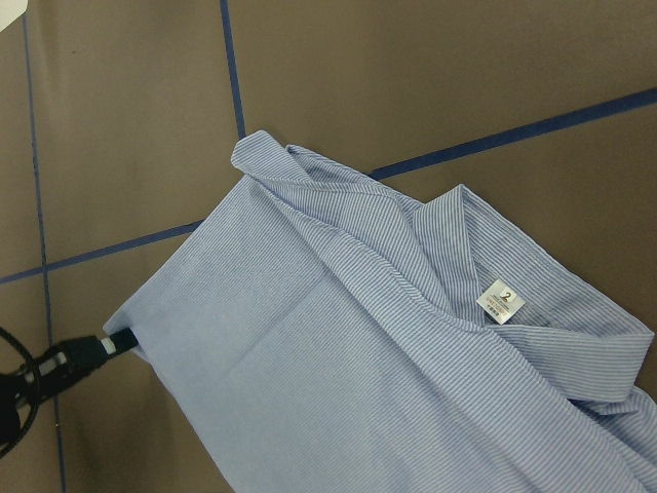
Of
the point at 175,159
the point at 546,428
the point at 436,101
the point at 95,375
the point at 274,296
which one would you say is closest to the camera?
the point at 546,428

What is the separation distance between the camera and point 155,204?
0.56m

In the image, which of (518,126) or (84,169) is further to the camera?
(84,169)

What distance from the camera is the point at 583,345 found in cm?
32.1

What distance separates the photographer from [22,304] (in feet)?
2.35

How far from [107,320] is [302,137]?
1.179ft

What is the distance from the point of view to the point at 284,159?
44.6 cm

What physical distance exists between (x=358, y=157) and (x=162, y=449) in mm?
402

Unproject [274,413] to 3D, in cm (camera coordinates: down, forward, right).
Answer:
(15.9, 44.8, -5.2)

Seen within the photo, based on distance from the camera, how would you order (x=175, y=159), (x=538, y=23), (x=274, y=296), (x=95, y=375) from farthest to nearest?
1. (x=95, y=375)
2. (x=175, y=159)
3. (x=274, y=296)
4. (x=538, y=23)

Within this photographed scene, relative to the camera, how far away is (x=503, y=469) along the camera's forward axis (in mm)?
337

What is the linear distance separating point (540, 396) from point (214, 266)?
0.32 meters

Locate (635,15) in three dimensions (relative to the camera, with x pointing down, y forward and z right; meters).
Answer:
(-0.153, 0.315, 0.205)

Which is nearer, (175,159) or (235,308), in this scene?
(235,308)

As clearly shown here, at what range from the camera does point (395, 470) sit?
0.38 metres

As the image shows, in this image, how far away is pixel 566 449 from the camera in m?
0.31

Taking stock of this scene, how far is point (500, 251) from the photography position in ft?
1.15

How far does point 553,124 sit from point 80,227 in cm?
58.3

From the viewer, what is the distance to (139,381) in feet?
1.87

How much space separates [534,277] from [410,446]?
162 mm

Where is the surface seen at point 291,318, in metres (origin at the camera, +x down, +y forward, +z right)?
(0.069, 0.441, -0.036)

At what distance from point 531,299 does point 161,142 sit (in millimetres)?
436

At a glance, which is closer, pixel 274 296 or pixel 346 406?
pixel 346 406
